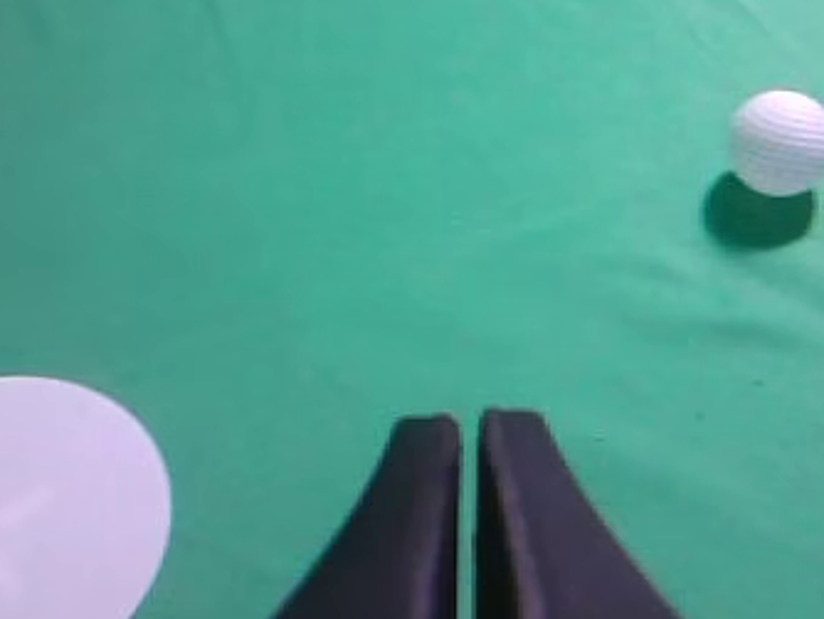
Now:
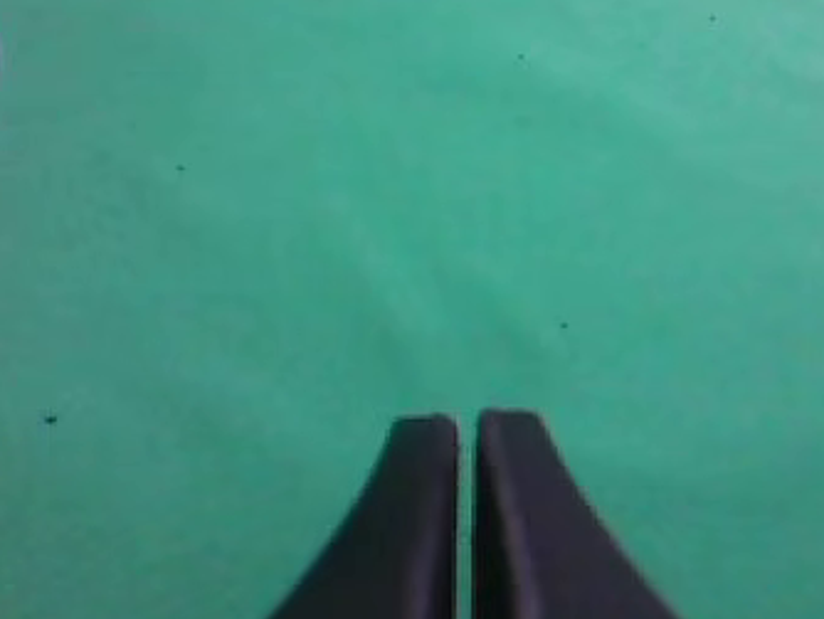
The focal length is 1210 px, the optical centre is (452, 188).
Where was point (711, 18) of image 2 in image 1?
[757, 383]
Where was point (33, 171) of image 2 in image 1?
[210, 592]
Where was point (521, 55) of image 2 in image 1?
[598, 437]
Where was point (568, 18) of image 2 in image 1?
[635, 396]
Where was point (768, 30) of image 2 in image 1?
[808, 390]
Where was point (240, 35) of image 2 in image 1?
[364, 443]
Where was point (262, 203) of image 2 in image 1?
hidden
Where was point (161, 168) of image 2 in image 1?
hidden
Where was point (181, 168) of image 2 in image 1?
hidden
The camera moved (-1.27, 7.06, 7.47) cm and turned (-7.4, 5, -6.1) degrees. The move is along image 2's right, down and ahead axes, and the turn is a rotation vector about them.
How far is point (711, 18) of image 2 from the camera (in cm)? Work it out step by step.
Same point in image 1: (757, 383)
Lens distortion: small
Corrected for the turn = (757, 383) rotated by (7.4, -5, 6.1) degrees = (630, 248)
Shift in y = 248 - 18 = 230 px
Pixels from centre = 248 - 188 = 60 px
Depth = (focal length · move down - pixels from centre · move ahead) / shift = (1210 · 7.06 - 60 · 7.47) / 230 = (8542.6 - 448.2) / 230 = 8094.4 / 230 = 35.2 cm
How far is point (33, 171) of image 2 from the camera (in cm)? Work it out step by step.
Same point in image 1: (210, 592)
Lens distortion: small
Corrected for the turn = (210, 592) rotated by (7.4, -5, 6.1) degrees = (75, 399)
Shift in y = 399 - 171 = 228 px
Pixels from centre = 399 - 188 = 211 px
Depth = (focal length · move down - pixels from centre · move ahead) / shift = (1210 · 7.06 - 211 · 7.47) / 228 = (8542.6 - 1576.17) / 228 = 6966.43 / 228 = 30.6 cm
